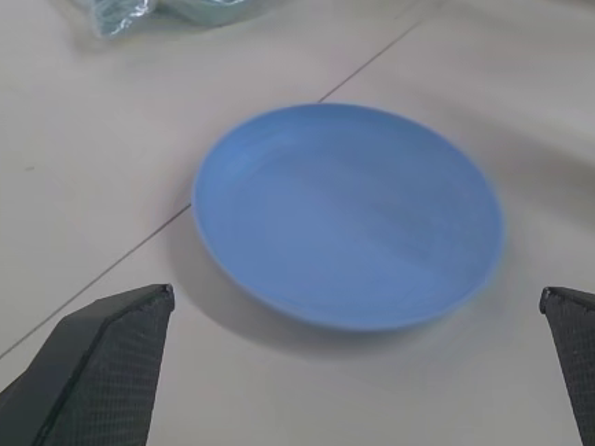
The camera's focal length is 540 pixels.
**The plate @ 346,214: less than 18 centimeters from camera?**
No

